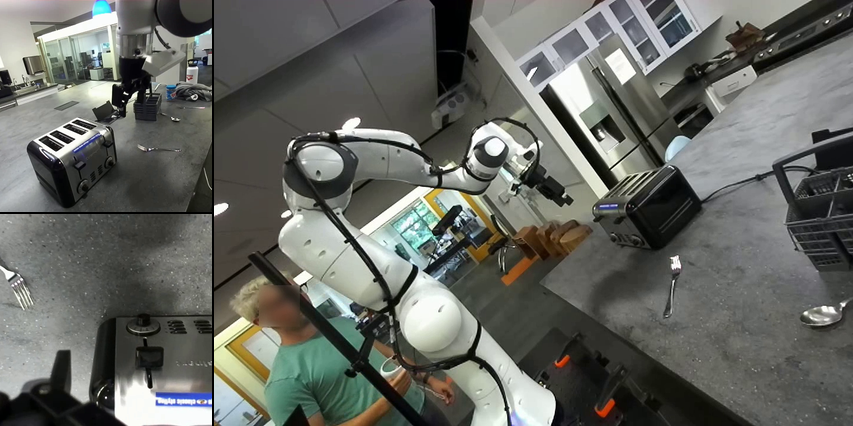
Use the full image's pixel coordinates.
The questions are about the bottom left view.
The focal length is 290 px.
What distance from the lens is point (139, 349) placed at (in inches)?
13.84

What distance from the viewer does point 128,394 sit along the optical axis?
0.327 m

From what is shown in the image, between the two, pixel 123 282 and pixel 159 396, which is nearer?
pixel 159 396

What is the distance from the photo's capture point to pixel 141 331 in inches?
16.25

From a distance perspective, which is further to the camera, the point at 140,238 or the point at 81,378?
the point at 81,378

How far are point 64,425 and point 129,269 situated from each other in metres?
0.372

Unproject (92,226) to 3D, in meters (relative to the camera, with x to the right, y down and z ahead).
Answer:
(-0.020, -0.132, 0.416)

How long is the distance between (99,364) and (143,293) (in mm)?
151

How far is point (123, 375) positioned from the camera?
13.35 inches

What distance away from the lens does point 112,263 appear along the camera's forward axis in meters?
0.439

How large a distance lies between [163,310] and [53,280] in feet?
0.604

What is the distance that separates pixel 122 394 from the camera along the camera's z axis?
0.328 meters

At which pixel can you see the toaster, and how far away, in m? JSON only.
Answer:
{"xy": [194, 345], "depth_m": 0.402}

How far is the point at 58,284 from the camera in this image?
457 millimetres

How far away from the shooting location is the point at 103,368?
361 millimetres

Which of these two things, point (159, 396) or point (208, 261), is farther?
point (208, 261)

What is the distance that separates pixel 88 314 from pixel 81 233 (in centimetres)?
13.0

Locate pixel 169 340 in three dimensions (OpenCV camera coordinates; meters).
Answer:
(0.089, 0.029, 0.409)
